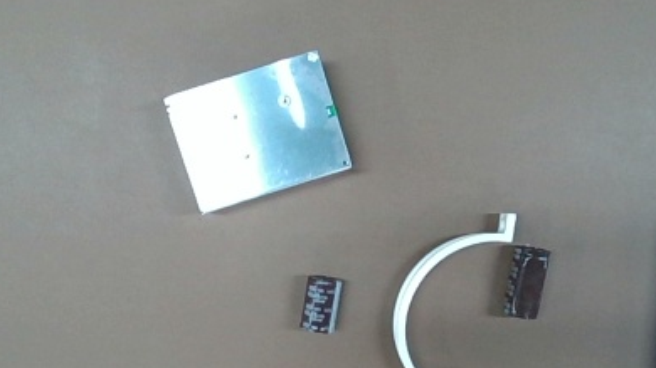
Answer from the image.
(1) Could you tell me the width of the metal plate at x=258, y=131? [centimeters] Return JSON.
Solution: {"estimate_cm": 13.0}
